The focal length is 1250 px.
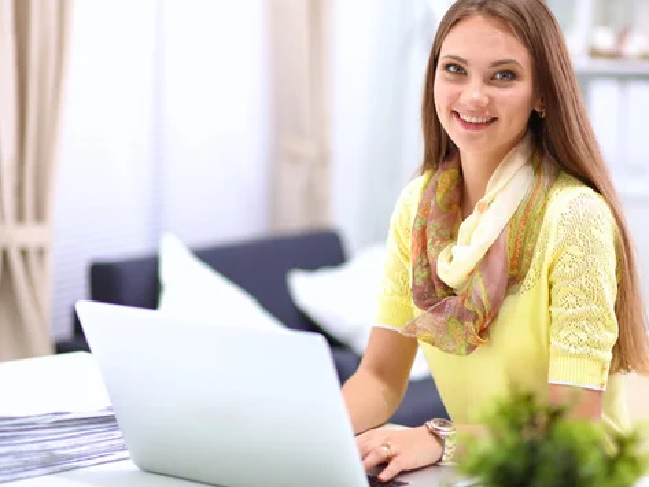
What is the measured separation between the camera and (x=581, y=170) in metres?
1.73

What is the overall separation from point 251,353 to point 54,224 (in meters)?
2.03

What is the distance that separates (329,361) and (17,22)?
207 centimetres

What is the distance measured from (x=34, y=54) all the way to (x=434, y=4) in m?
1.93

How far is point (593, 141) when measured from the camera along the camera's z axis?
174 cm

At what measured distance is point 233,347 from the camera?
53.0 inches

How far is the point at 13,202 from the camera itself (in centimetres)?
305

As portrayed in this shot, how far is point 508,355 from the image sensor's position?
5.65 feet

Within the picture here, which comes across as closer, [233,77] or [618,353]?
[618,353]

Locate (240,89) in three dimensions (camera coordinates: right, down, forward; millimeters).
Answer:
(-281, -516, 4202)

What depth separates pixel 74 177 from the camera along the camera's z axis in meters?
3.48

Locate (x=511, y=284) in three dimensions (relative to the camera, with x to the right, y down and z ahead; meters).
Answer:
(0.26, 0.06, 1.71)

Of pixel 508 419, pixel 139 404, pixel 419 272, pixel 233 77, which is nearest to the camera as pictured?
pixel 508 419

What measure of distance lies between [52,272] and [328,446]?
6.86 ft

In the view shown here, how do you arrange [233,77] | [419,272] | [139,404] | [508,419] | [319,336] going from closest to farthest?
[508,419] < [319,336] < [139,404] < [419,272] < [233,77]

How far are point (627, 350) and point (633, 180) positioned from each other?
9.40 feet

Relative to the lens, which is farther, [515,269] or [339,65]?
[339,65]

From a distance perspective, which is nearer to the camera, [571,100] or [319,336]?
[319,336]

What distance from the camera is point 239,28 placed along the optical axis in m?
4.18

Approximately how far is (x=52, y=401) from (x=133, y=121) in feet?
7.16

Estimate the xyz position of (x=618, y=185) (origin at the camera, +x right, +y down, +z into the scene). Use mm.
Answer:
(1053, -207, 4464)

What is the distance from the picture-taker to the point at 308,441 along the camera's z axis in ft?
4.44

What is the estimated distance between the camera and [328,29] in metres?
4.28
